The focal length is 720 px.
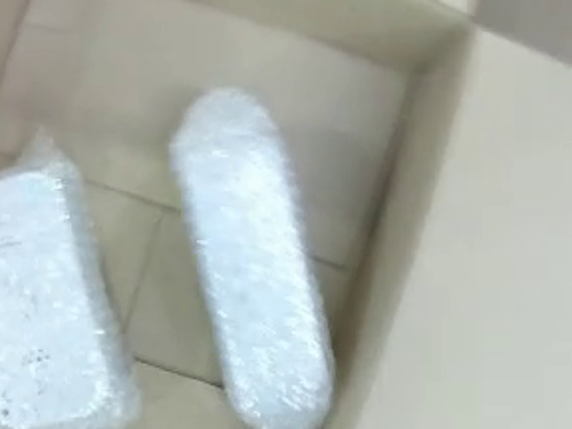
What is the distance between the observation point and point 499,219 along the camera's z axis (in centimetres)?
32.9

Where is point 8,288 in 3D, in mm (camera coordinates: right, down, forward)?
(-146, 38, 361)

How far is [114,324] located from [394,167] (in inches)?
7.42

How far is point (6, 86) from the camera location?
418mm

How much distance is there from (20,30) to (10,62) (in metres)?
0.02

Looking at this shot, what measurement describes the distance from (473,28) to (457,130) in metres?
0.05

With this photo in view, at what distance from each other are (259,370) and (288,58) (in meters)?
0.19

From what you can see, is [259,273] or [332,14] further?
[332,14]

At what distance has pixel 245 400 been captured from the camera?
0.35 m

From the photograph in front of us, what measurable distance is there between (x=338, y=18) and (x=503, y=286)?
170 millimetres

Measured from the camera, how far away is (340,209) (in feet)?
1.41

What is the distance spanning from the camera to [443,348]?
325 millimetres

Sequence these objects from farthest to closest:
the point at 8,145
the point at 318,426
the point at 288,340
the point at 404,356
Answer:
the point at 8,145 > the point at 318,426 > the point at 288,340 > the point at 404,356

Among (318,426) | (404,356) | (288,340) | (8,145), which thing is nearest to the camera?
(404,356)

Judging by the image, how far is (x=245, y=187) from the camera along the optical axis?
13.77 inches

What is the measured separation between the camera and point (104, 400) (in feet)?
1.20

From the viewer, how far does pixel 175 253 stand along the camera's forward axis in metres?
0.42

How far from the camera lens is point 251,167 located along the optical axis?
35.0 cm

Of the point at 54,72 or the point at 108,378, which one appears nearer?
the point at 108,378

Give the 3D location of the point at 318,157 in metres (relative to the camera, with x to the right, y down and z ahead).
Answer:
(0.020, -0.034, 0.431)

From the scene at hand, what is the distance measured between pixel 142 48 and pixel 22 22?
0.08 m

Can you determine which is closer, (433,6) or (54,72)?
(433,6)

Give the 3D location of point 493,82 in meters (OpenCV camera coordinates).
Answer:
(0.100, -0.064, 0.334)
